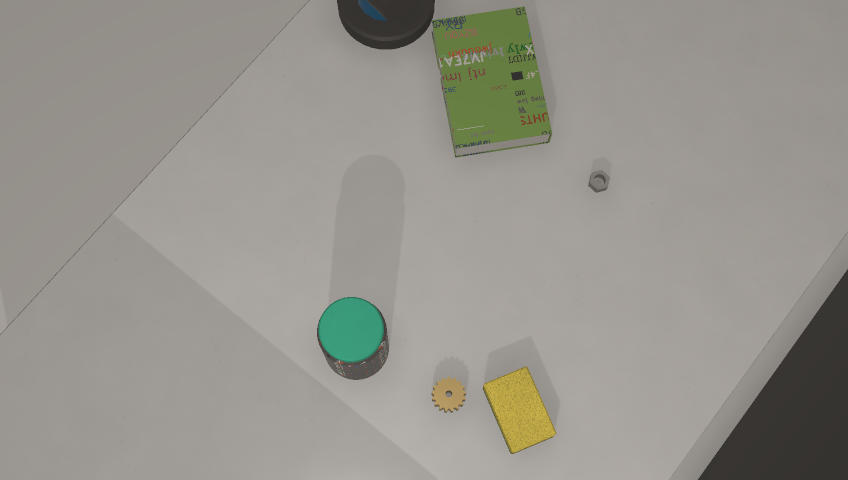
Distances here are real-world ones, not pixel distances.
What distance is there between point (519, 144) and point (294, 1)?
3.158 feet

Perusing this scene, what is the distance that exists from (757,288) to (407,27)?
598 mm

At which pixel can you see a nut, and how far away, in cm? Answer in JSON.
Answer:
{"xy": [599, 175], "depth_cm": 149.3}

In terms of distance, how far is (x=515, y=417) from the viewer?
137.8 centimetres

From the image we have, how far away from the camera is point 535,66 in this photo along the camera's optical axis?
1508 millimetres

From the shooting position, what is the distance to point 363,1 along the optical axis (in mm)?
1498

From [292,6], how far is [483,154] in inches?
37.01

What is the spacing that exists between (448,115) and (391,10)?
17.2 centimetres

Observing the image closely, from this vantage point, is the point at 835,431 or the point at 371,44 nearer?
the point at 835,431

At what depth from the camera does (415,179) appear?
4.917 feet

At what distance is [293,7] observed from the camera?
2.293 meters

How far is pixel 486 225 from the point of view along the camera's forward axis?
4.859 ft

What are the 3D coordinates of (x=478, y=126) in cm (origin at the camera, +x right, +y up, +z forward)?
(7.4, 15.5, 148.3)

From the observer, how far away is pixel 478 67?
1.508 metres

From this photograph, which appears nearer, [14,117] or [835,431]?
[835,431]

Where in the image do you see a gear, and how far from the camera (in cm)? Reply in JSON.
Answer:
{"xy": [448, 388], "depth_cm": 139.9}

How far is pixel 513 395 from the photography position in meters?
1.386

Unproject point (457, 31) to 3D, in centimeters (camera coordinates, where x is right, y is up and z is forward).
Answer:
(4.7, 29.2, 152.3)

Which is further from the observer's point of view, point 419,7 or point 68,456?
point 419,7
